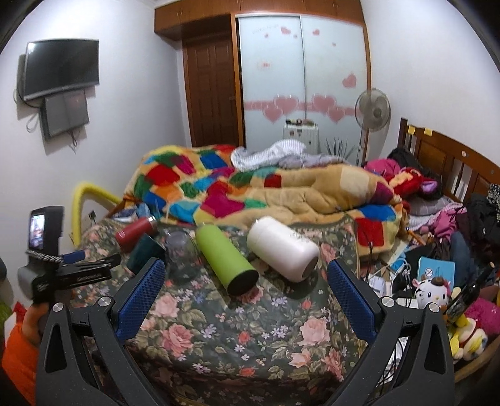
**Scanning the image column by column from right to left, which do you reach first, the lime green cup at pixel column 228, row 259 or the dark green cup at pixel column 144, row 253?**
The lime green cup.

**To centre the dark green cup at pixel column 144, row 253 by extending the frame, which side should I extend, left or right?**
Left.

**To close the gap between the lime green cup at pixel column 228, row 259 and the yellow padded rail at pixel column 77, row 213 by moving only the lime green cup at pixel column 228, row 259, which way should the arm slide it in the image, right or left?**
Left.

**If the two were slid sideways, each keeping its distance from the camera, until they overlapped in the picture, which of the fan at pixel column 372, row 112 or the dark green cup at pixel column 144, row 253 would be on top?**
The dark green cup.

**If the arm adds an item to the left end of the row formed by the yellow padded rail at pixel column 77, row 213 and the fan at pixel column 372, row 112, which one does it go next to, the yellow padded rail at pixel column 77, row 213 or the fan at pixel column 372, row 112?**
The yellow padded rail.

**Is the fan at pixel column 372, row 112 farther from the left or right edge of the photo?**
Left.

